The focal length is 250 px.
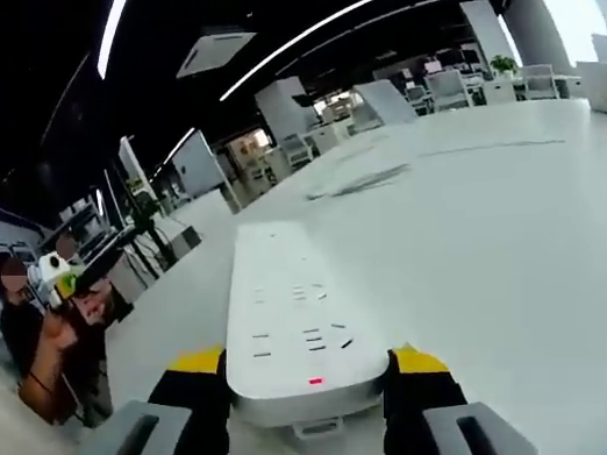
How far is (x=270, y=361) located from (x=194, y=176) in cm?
282.0

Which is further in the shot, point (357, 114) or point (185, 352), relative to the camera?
point (357, 114)

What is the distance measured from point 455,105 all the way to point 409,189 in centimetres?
278.6

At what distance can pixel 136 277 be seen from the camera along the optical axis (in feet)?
4.684

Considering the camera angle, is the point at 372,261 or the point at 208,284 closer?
the point at 372,261

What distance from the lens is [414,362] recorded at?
0.079 m

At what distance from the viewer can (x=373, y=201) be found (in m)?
0.317

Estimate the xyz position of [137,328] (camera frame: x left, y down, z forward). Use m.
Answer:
(0.258, 0.152, 0.291)

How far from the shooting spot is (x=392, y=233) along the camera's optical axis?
231 millimetres

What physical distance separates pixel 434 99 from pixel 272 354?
3098 mm

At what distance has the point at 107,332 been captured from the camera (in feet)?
1.093

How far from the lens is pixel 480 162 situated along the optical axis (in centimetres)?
27.8

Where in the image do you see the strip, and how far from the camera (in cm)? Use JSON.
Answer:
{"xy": [290, 312], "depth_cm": 12.1}

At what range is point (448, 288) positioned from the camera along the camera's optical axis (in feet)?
0.460

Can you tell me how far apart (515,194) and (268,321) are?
257 millimetres

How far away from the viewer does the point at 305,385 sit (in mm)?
76

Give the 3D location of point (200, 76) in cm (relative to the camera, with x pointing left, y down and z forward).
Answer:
(183.0, -272.4, 349.3)

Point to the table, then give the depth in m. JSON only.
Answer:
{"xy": [518, 227], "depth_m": 0.146}
